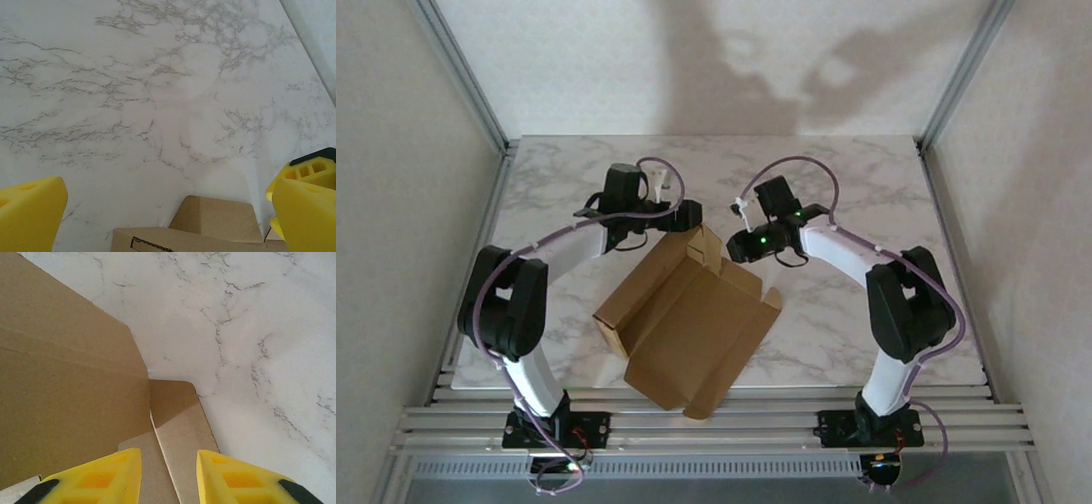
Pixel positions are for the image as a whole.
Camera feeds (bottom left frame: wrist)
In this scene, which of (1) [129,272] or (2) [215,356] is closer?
(2) [215,356]

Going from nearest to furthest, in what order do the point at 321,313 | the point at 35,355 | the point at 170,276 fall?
the point at 35,355 → the point at 321,313 → the point at 170,276

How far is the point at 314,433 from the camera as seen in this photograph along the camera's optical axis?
142 mm

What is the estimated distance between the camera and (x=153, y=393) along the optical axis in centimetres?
18.3

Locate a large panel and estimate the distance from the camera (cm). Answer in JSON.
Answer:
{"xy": [63, 383], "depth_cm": 9.7}

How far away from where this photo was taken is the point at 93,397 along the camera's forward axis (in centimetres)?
11.6

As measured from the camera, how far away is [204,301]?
175 millimetres

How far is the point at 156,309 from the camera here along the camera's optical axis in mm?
189

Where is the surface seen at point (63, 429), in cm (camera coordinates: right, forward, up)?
(-4.8, 9.4, -2.3)

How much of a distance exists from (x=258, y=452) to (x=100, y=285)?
0.21m

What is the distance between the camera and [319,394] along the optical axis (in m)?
0.14

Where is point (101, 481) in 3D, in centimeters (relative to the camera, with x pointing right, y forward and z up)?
(-2.3, 7.2, -3.6)

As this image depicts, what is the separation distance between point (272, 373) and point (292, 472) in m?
0.07

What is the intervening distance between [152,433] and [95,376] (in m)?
0.08

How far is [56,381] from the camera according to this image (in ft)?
0.31

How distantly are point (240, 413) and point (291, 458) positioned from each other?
45 millimetres

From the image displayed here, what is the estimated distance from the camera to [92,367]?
0.12 meters

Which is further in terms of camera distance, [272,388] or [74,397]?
[272,388]
